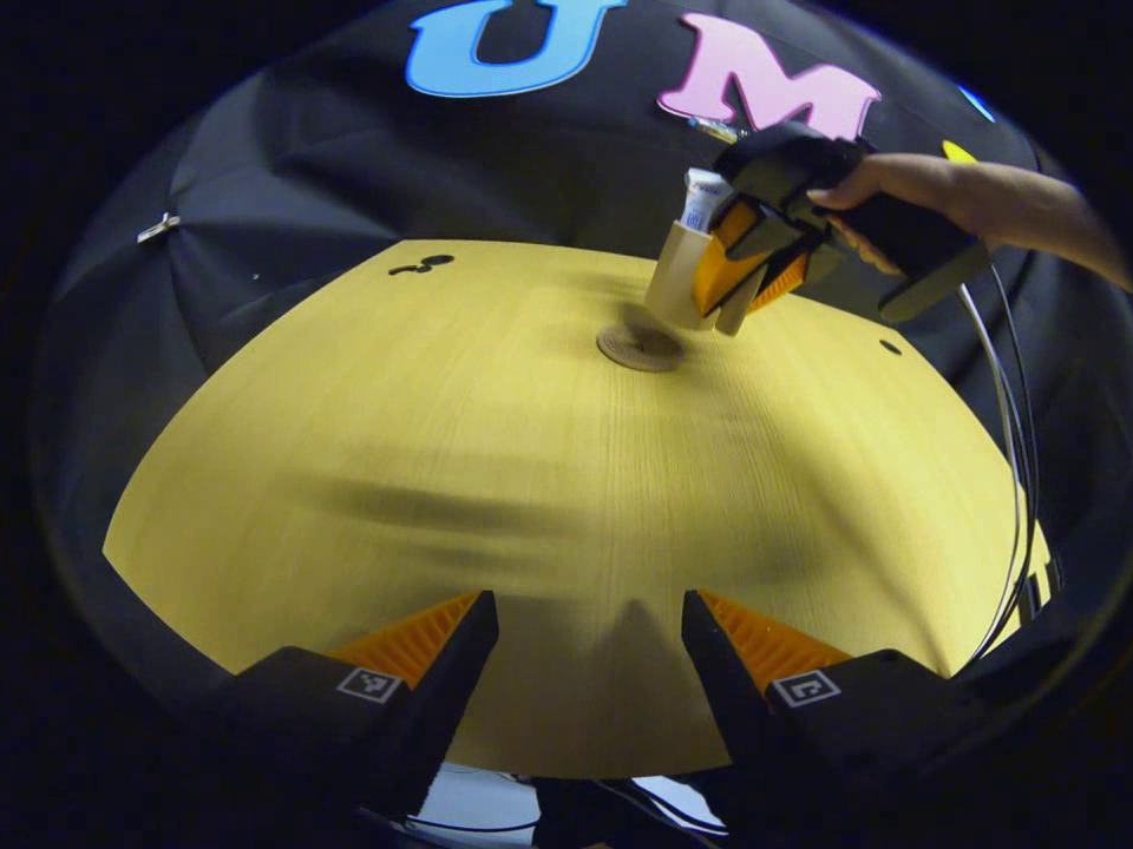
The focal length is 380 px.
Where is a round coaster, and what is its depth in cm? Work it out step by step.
Location: (640, 349)
Edges: (598, 341), (683, 355)
Apparent size = √((683 − 598)² + (355 − 341)²) = 86 px
Actual size ≈ 9.2 cm
Distance = focal length × actual size / apparent size = 380 × 9.2 / 86 = 40.7 cm
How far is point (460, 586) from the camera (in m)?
0.178
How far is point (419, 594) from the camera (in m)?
0.169
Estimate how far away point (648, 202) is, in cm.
50.6
